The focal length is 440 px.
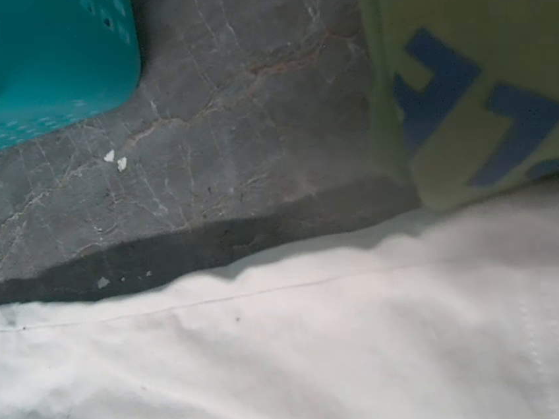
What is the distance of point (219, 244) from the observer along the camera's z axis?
0.174 metres

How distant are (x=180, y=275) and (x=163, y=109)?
0.064 m

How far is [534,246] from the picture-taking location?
140 millimetres

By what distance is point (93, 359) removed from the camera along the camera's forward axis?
0.197 m

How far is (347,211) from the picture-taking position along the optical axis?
0.157 m

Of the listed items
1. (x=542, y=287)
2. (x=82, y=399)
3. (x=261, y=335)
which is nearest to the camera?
(x=542, y=287)

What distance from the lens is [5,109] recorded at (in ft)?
0.377

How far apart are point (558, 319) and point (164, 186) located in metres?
0.143

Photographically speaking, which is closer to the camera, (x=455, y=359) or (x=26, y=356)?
(x=455, y=359)

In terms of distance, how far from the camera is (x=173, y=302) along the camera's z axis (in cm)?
18.2

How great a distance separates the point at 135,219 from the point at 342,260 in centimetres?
8.9

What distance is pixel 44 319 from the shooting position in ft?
0.676

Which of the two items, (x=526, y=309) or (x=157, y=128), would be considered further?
(x=157, y=128)

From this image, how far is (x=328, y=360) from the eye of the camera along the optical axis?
0.162 meters

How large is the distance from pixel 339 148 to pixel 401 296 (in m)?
0.051

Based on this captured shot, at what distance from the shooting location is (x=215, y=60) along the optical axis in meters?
0.171

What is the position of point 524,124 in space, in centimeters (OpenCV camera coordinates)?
(5.2, -1.7, 10.0)

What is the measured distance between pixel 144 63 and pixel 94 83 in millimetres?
40

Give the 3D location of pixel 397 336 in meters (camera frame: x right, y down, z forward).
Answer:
(0.039, 0.040, 0.154)

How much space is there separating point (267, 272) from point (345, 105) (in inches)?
2.50

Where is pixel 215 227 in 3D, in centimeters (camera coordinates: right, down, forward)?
(-2.6, 0.7, 17.4)

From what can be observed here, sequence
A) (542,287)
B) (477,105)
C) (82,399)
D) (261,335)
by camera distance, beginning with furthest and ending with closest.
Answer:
(82,399), (261,335), (542,287), (477,105)

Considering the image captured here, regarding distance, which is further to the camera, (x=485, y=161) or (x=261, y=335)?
(x=261, y=335)
